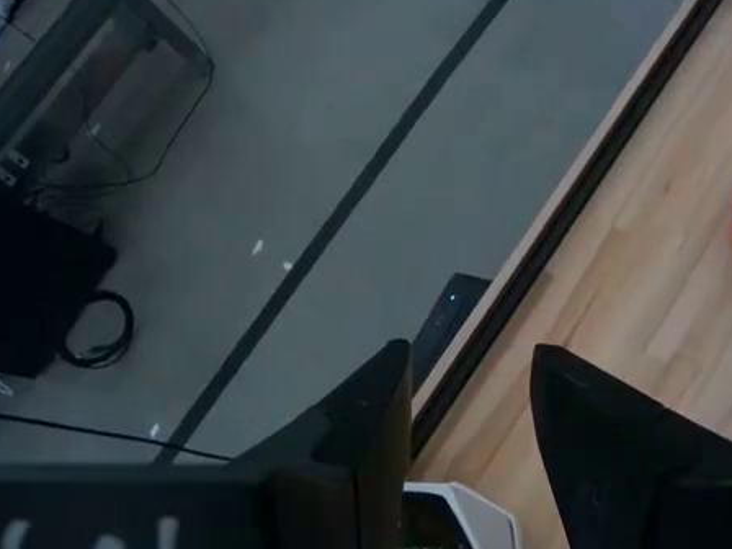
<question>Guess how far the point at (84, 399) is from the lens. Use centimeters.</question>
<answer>206 cm</answer>
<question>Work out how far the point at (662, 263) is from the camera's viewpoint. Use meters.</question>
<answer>0.50 m</answer>
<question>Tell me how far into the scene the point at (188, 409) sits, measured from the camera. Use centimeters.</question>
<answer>182 cm</answer>
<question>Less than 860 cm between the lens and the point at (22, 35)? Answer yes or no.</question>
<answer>yes</answer>
